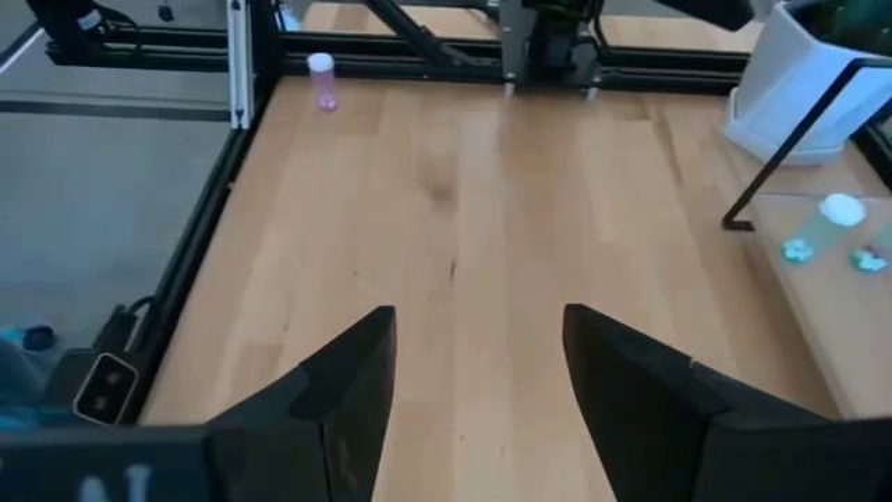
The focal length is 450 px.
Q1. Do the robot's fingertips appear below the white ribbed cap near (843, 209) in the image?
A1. Yes.

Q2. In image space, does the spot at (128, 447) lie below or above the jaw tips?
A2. The spot at (128, 447) appears below the jaw tips in the 2D image.

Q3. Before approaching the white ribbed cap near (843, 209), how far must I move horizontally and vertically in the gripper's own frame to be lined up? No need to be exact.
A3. The gripper should go 29 cm to the right and 4 cm down.

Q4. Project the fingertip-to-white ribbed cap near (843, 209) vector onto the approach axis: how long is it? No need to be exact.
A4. 23 cm ahead.

